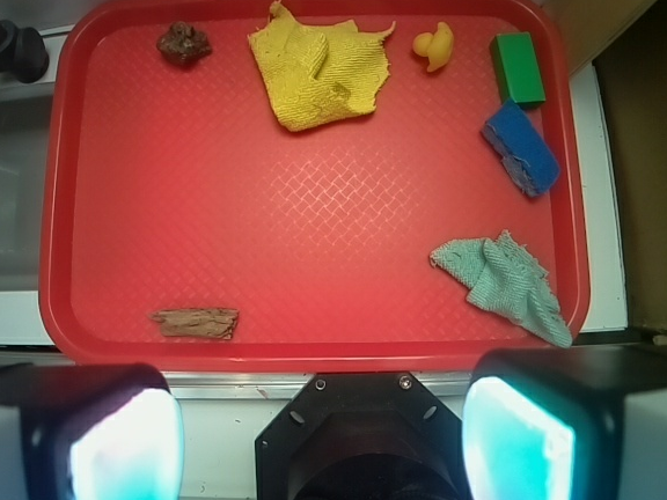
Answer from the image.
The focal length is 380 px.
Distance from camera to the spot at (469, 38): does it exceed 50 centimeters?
no
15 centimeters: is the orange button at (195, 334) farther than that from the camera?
I can't tell, because I don't see any orange button.
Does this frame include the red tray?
yes
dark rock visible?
yes
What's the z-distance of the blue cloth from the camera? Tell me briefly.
The depth is 28.8 centimeters.
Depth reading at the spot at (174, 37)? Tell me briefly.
Around 29.8 centimeters.
